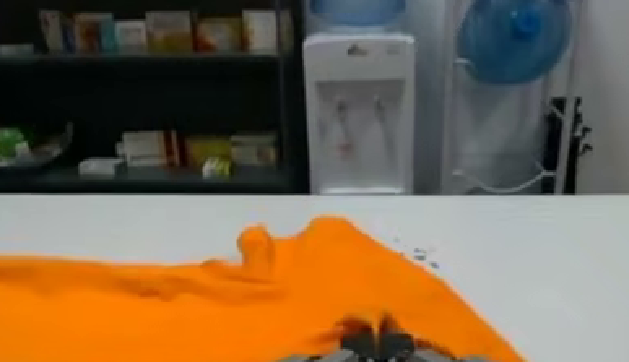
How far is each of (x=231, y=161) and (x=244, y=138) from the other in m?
0.091

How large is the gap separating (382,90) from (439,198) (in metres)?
0.881

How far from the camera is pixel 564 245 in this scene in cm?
48.9

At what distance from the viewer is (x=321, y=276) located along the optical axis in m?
0.455

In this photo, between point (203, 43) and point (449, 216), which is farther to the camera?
point (203, 43)

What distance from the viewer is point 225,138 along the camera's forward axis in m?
1.853

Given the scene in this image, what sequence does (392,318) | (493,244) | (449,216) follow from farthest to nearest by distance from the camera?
(449,216)
(493,244)
(392,318)

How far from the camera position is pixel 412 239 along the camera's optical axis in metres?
0.523

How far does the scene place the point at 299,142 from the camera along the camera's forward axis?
183.6cm

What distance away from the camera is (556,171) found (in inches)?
59.34

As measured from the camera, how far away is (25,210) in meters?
0.650

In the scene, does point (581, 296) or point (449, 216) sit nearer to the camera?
point (581, 296)

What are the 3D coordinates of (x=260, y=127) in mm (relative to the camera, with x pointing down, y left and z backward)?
(-185, 184, -1893)

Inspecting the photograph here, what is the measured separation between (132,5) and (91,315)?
1.633 m

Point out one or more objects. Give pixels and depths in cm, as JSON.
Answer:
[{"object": "orange fabric", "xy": [114, 343], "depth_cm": 38.3}]

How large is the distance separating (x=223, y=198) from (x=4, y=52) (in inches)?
59.60

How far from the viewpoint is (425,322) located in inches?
14.86

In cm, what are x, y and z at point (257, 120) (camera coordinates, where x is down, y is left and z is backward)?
(-20.7, 19.5, -189.0)
